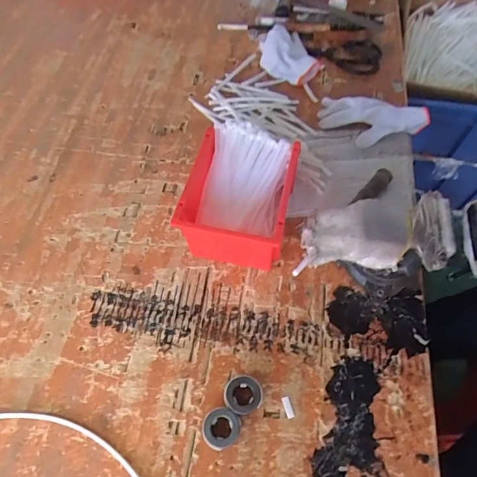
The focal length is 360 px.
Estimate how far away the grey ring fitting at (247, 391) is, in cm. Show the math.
Endpoints: (242, 375), (242, 415)
Physical size ≈ 5.4 cm
Apparent size = 415 − 375 = 40 px
Depth = focal length × physical size / apparent size = 360 × 5.4 / 40 = 48.6 cm
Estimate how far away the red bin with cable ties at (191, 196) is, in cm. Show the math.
Endpoints: (214, 130), (191, 253)
Physical size ≈ 20.2 cm
Apparent size = √((214 − 191)² + (253 − 130)²) = 125 px
Depth = focal length × physical size / apparent size = 360 × 20.2 / 125 = 58.2 cm
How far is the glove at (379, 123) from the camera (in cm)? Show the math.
Endpoints: (321, 103), (430, 122)
Physical size ≈ 22.2 cm
Apparent size = √((430 − 321)² + (122 − 103)²) = 111 px
Depth = focal length × physical size / apparent size = 360 × 22.2 / 111 = 72.0 cm
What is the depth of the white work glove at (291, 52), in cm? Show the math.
Endpoints: (266, 34), (314, 76)
Physical size ≈ 14.6 cm
Apparent size = √((314 − 266)² + (76 − 34)²) = 64 px
Depth = focal length × physical size / apparent size = 360 × 14.6 / 64 = 82.1 cm
